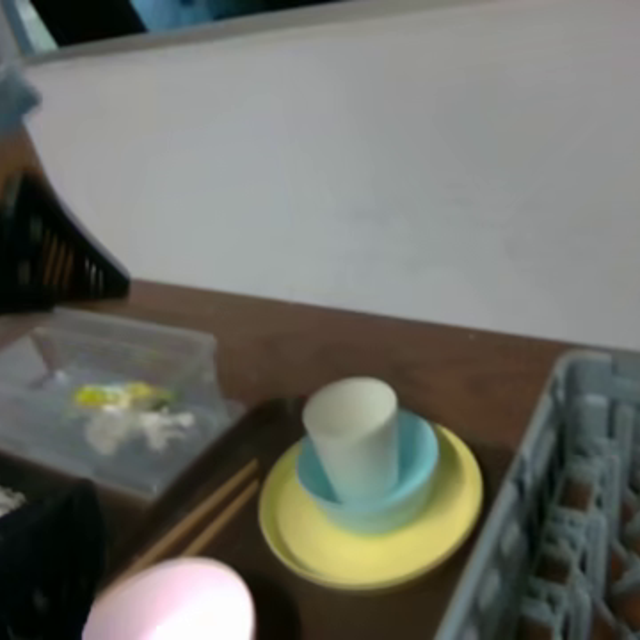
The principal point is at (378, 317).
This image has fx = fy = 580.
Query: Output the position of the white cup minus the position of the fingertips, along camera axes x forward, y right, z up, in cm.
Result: (38.4, -2.3, -4.2)
